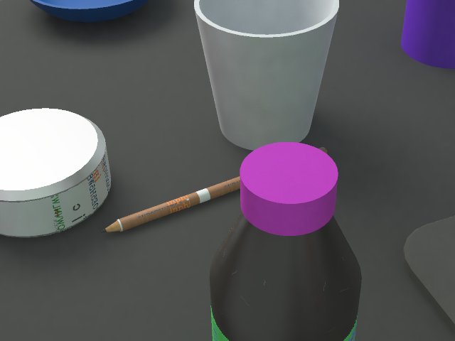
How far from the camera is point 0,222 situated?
415 mm

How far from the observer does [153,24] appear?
61.5cm

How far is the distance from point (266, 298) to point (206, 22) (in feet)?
0.753

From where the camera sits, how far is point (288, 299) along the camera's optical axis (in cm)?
23.7

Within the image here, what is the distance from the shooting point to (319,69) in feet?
1.489

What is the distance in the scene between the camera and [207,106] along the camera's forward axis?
0.522 metres

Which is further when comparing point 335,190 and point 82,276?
point 82,276

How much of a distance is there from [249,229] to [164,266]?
175 mm

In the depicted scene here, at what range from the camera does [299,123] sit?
0.474 m

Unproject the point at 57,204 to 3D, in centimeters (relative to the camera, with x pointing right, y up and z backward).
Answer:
(-9.2, -1.9, -41.1)

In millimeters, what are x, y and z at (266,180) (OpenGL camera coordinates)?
(12, -3, -229)

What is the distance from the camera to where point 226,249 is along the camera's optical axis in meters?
0.251

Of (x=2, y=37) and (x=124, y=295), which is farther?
(x=2, y=37)

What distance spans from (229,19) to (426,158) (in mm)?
153

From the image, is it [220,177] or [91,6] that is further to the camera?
[91,6]

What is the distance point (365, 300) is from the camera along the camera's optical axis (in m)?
0.384

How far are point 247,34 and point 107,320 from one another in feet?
0.560
